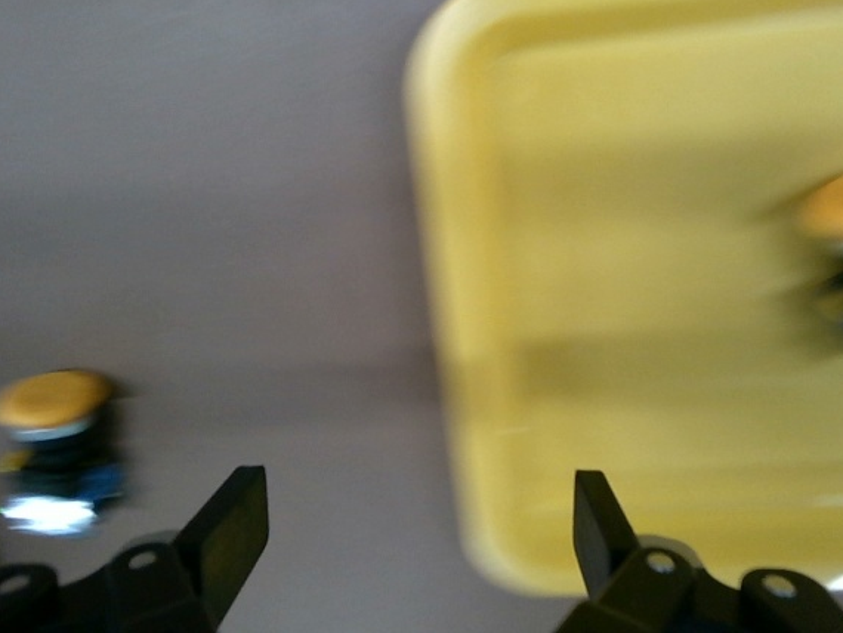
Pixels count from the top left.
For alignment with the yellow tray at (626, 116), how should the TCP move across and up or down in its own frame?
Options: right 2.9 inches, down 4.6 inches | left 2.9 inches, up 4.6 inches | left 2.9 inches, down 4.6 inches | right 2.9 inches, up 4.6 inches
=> right 2.9 inches, up 4.6 inches
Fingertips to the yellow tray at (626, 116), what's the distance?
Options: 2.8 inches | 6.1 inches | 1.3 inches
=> 6.1 inches
